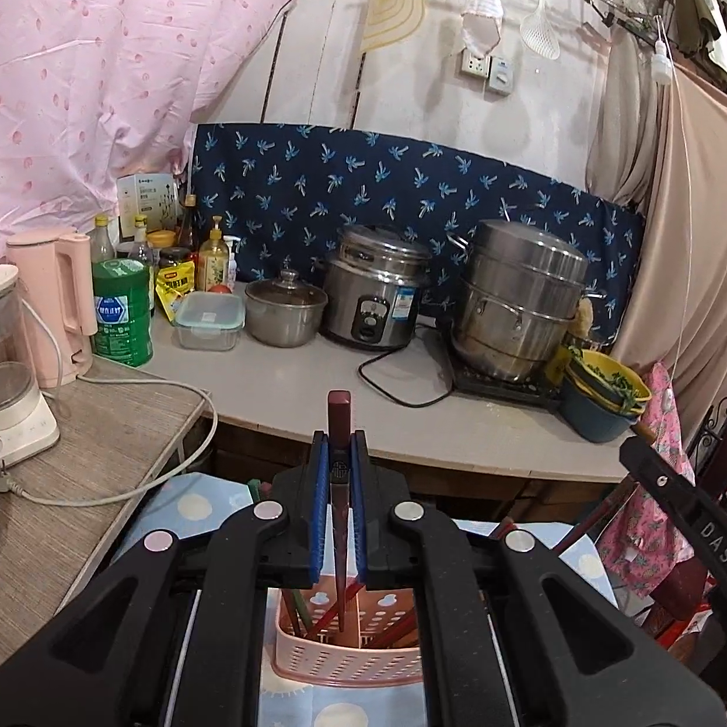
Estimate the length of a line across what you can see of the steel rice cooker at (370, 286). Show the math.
Actual size ≈ 22.1 cm
Edge pixels: (326, 274), (419, 301)
Apparent size = √((419 − 326)² + (301 − 274)²) = 97 px
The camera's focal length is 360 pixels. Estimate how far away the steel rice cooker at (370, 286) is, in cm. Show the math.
Depth = focal length × actual size ÷ apparent size = 360 × 22.1 ÷ 97 = 82.0 cm
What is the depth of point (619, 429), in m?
0.607
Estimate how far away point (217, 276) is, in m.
0.887
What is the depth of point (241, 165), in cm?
93.9
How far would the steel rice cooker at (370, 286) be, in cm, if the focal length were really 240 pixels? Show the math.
Depth = focal length × actual size ÷ apparent size = 240 × 22.1 ÷ 97 = 54.7 cm
